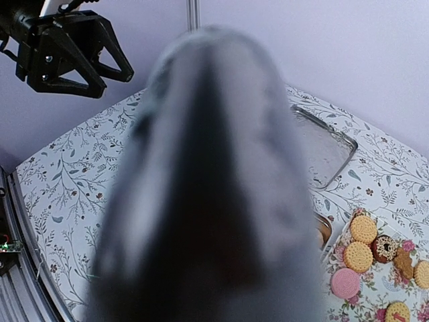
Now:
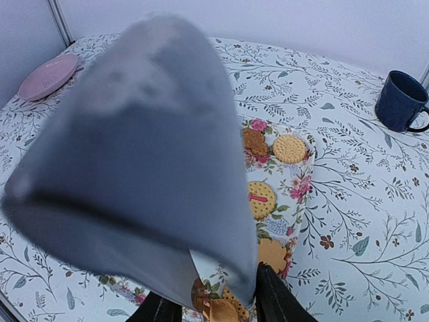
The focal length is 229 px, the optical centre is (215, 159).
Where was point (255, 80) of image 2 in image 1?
[402, 190]
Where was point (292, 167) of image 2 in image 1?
[422, 292]
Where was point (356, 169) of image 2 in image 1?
out of view
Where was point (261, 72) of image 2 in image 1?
[406, 181]
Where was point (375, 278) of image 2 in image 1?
out of view
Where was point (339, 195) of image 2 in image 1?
out of view
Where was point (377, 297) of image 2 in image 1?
out of view
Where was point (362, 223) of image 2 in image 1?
out of view
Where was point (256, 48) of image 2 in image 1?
[399, 148]
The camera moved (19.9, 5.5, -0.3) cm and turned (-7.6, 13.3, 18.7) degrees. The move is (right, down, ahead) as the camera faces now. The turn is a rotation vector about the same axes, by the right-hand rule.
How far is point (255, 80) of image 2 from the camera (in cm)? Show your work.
Match in image 1: (402, 190)
Lens distortion: too large to triangulate
Estimated depth ≈ 42.3 cm
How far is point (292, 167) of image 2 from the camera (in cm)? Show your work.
Match in image 1: (422, 292)
Lens distortion: too large to triangulate
Estimated depth ≈ 30.0 cm
